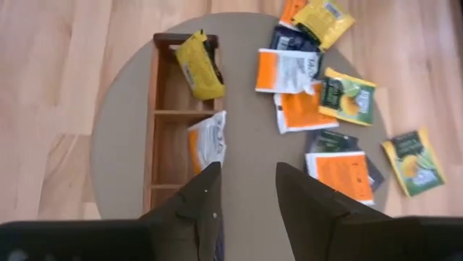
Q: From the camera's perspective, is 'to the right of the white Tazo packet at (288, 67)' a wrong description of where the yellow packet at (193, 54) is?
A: yes
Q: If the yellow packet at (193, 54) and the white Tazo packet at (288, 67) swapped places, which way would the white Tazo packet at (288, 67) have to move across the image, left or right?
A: left
